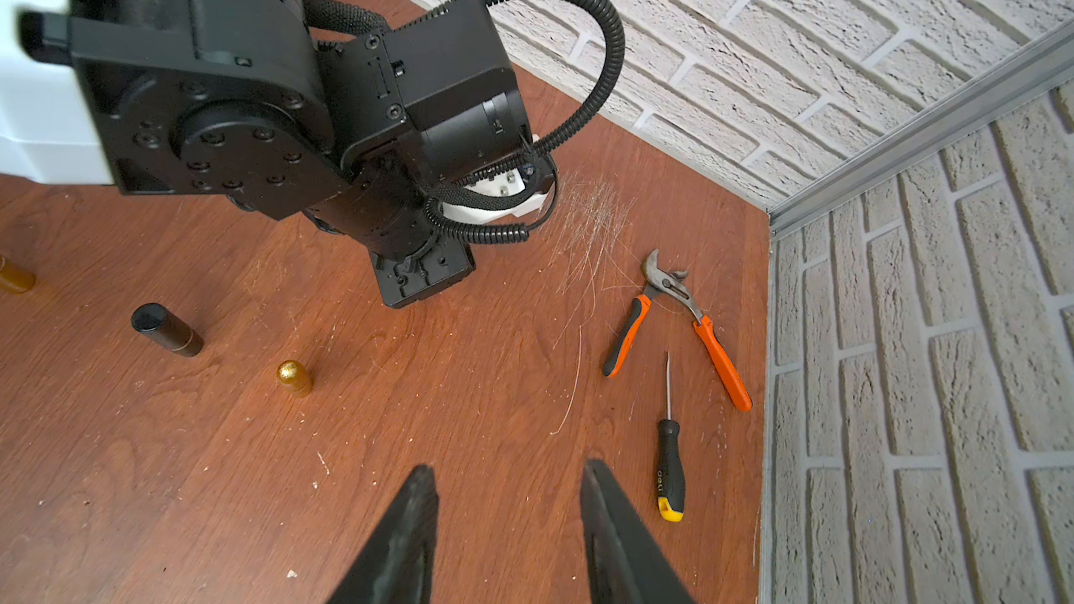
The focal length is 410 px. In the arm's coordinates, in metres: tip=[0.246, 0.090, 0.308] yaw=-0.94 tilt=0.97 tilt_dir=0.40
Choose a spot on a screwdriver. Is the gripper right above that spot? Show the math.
Screwdriver: at (668, 477)
Going straight down, the gripper lands at: (403, 480)
Error right in the image ≈ 0.258 m
Error up in the image ≈ 0.006 m
Image right, in the arm's axes = (cos(yaw), sin(yaw)) = (cos(-0.94), sin(-0.94)) = (0.590, -0.808)
Image up, in the arm's axes = (-sin(yaw), cos(yaw)) = (0.808, 0.590)
Move = error right × image right + error up × image up = 0.258 × (0.590, -0.808) + 0.006 × (0.808, 0.590) = (0.157, -0.205) m
Target = tip + move = (0.246, 0.090) + (0.157, -0.205) = (0.403, -0.115) m
Distance to move = √(0.157² + (-0.205)²) = 0.258 m
Lined up (within 0.02 m)? 0.258 ≥ 0.02, so no
